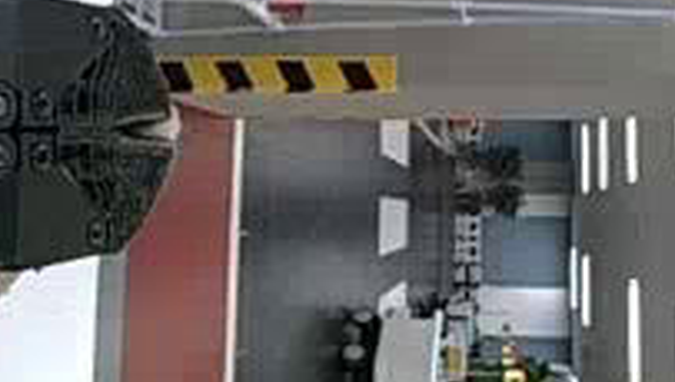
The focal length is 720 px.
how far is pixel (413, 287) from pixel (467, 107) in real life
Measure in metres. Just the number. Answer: 6.50
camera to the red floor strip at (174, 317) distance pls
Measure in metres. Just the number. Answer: 2.61
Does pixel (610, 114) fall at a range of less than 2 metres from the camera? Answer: No.
